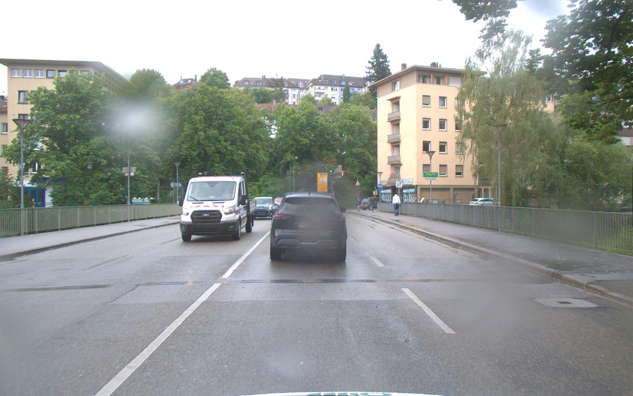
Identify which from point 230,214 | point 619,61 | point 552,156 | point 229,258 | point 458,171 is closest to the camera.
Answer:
point 229,258

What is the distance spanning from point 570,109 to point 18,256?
1675 cm

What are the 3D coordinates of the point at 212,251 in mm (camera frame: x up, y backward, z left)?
(-1493, -14645, 3010)

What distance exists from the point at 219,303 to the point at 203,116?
60033 millimetres

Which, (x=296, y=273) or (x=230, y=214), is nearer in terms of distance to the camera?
(x=296, y=273)

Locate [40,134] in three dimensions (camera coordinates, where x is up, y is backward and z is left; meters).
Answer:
(5.49, -51.24, 27.11)

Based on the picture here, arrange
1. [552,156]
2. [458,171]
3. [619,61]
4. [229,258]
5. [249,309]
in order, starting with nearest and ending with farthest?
[249,309] < [229,258] < [619,61] < [552,156] < [458,171]

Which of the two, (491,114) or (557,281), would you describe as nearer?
(557,281)

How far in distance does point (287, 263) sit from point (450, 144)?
61787 millimetres

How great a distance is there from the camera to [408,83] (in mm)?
70598

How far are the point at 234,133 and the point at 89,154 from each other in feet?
61.4

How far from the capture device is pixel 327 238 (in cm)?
1178

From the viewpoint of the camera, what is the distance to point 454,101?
70731 mm

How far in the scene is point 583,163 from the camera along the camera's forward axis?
59154 mm

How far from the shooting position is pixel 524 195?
5966 centimetres

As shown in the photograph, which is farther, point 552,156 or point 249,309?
point 552,156

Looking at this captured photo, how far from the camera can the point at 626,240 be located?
13.5m

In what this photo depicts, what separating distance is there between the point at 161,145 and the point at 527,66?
5748 centimetres

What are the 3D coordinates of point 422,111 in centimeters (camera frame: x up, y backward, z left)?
(1034, -6902, -1308)

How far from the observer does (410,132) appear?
230ft

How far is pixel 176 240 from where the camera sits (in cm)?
1875

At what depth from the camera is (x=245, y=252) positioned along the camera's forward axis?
46.2 ft

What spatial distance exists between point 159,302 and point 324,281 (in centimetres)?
313
